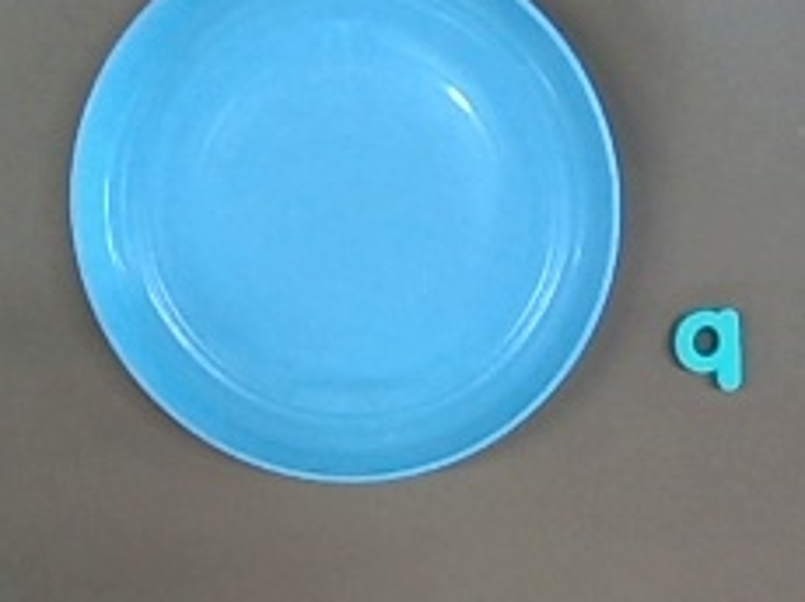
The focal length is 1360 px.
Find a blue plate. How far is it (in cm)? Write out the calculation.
Pixel: (351, 173)
Endpoints: (75, 204), (617, 204)
Size in pixels = 617 - 75 = 542 px
True size ≈ 19.5 cm
Distance = focal length * true size / size in pixels = 1360 * 19.5 / 542 = 48.9 cm
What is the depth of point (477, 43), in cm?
48.7
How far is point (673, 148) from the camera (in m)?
0.50
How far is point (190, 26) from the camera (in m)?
0.47
